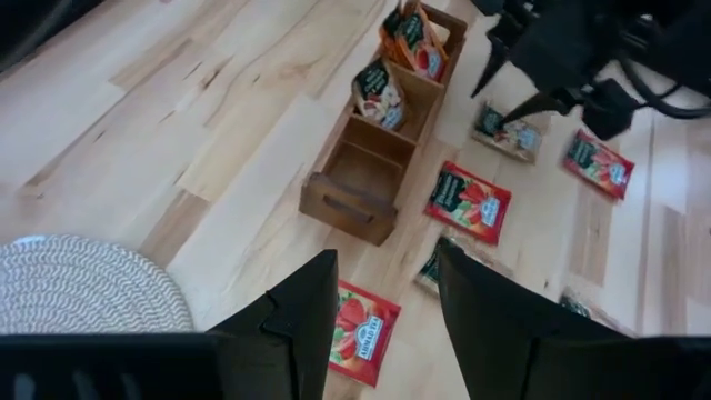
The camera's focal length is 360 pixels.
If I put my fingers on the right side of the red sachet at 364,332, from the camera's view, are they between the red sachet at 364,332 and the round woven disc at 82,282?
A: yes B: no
B
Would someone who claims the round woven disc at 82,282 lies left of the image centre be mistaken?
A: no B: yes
A
